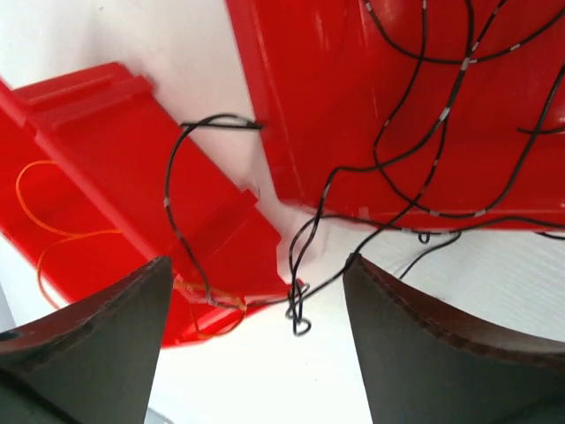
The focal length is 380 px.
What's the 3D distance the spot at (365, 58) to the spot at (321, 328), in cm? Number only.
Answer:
17.6
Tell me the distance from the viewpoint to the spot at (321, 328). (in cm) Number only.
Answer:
26.1
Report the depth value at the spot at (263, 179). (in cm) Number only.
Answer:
21.9
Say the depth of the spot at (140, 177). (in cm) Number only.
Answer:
18.3
